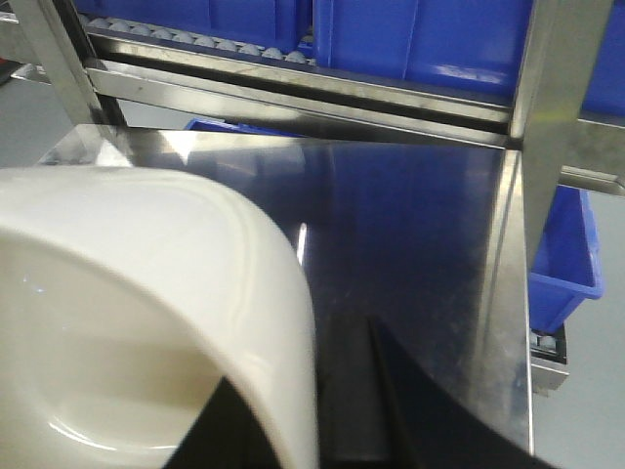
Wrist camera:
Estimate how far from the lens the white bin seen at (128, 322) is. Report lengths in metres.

0.149

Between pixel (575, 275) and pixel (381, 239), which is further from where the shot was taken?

pixel (575, 275)

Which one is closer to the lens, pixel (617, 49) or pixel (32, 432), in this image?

pixel (32, 432)

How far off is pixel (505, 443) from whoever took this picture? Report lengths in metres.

0.067

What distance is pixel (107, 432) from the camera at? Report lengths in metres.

0.156

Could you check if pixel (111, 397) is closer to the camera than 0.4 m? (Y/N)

Y

